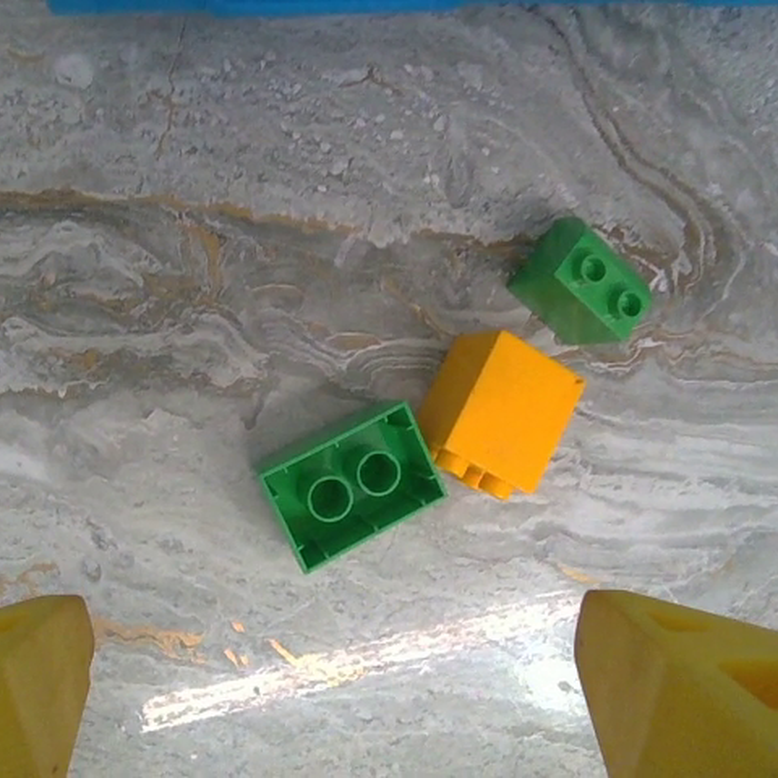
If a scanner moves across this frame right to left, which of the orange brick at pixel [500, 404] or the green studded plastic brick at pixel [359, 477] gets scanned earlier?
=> The orange brick
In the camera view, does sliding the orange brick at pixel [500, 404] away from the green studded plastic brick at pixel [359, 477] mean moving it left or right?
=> Right
